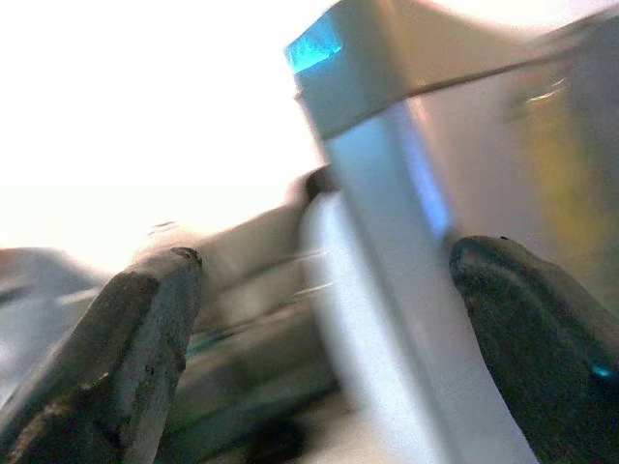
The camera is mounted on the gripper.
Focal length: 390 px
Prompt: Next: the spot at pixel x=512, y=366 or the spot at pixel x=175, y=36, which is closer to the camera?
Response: The spot at pixel x=512, y=366.

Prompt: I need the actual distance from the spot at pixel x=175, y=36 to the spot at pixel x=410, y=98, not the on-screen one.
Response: 77.6 centimetres.

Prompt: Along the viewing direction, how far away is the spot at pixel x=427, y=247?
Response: 10.8 centimetres.

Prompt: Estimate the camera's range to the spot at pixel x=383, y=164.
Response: 11.1 centimetres.

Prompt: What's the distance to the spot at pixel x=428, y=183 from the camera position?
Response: 10.6 centimetres.

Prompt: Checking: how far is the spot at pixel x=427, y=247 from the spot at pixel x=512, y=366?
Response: 3.8 centimetres.

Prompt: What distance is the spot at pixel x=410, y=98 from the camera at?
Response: 10.1 centimetres.

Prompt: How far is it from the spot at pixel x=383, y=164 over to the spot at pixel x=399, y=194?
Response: 1.0 centimetres.

